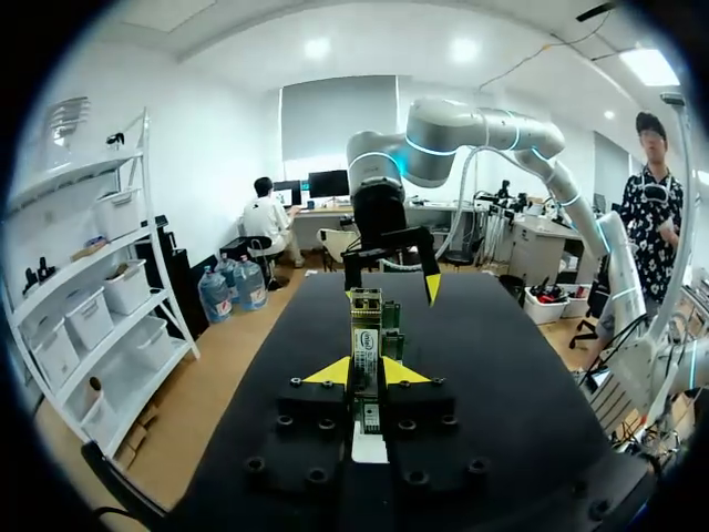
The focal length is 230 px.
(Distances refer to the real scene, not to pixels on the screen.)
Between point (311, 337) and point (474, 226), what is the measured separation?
256.6 centimetres

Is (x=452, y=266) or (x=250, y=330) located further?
(x=452, y=266)

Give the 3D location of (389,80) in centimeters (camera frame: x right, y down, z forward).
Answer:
(32.2, -255.1, 233.6)

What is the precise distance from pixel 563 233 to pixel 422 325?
2045mm

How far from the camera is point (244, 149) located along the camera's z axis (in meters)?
2.46

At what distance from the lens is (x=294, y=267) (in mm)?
2888

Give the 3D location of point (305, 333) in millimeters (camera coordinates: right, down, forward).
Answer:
(-143, 148, 530)

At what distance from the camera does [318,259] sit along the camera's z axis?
3151 mm

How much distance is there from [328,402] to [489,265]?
2874mm

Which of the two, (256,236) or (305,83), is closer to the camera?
(256,236)

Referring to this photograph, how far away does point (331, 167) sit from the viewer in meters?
2.94

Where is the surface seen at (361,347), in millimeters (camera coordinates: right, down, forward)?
(-2, 36, 105)

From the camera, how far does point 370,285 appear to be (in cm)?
75.4

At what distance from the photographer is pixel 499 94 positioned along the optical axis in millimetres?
2140

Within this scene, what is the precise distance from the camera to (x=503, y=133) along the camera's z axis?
345mm

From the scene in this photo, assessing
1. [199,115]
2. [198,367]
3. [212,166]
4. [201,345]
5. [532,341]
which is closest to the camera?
[532,341]

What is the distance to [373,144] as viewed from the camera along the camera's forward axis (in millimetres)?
403

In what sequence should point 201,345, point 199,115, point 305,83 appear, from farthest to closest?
point 305,83 > point 199,115 > point 201,345

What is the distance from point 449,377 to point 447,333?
0.14m

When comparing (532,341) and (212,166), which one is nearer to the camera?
(532,341)

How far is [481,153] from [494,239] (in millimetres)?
1237

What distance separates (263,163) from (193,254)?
1.81 meters

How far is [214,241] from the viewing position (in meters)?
2.17
